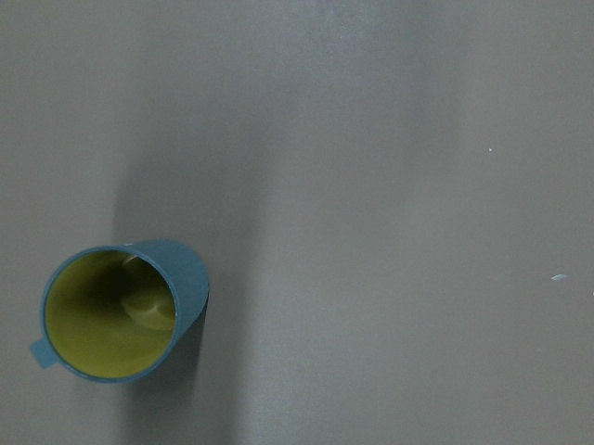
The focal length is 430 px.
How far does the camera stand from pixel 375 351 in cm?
34.8

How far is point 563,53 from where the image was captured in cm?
33.9

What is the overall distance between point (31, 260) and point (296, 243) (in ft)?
0.713

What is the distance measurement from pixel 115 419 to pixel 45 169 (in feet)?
0.698

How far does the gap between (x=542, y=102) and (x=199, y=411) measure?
37.2 centimetres

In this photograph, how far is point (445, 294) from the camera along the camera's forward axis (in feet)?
1.135

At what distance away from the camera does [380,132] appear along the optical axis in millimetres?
343

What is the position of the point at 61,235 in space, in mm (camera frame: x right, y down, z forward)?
(-192, 11, 349)

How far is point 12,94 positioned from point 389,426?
0.408m

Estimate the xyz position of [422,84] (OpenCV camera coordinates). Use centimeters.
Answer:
(9.9, -10.8, 34.1)

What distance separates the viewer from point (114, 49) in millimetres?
343

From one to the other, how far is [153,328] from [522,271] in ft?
0.989

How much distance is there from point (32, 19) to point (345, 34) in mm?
252

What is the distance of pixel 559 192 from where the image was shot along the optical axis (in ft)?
1.123

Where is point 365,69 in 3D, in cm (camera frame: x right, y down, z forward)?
(5.3, -12.0, 34.1)

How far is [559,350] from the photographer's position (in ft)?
1.137

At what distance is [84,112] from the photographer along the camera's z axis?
0.345m

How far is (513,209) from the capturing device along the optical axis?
0.343 metres
